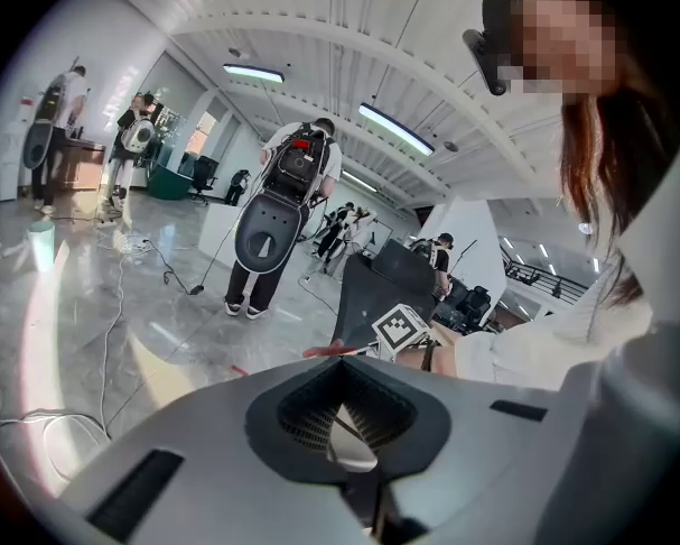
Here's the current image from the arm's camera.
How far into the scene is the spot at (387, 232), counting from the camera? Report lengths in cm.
482.4cm
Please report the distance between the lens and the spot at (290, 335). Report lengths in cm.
143.4cm
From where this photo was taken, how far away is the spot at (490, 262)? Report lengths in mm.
3659mm
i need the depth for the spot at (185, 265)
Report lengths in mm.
1388mm
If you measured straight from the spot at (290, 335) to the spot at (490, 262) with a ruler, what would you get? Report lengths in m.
5.041m
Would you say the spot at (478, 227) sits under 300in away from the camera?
yes
